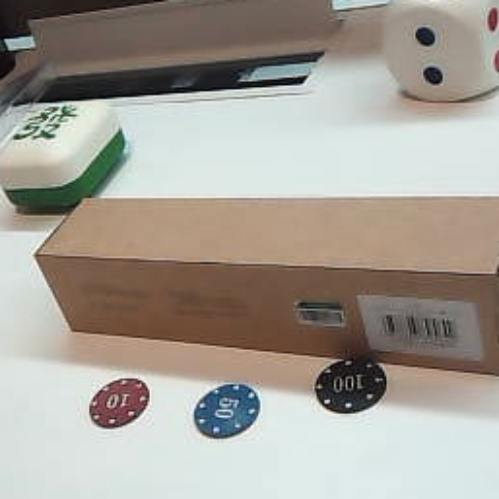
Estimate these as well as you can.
In the camera image, is it false that the blue chip at (x=230, y=410) isn't on the red chip at (x=121, y=402)'s right? yes
With zero at the image's left edge, would a horizontal ruler reading at the blue chip at (x=230, y=410) exceed one at the red chip at (x=121, y=402)? yes
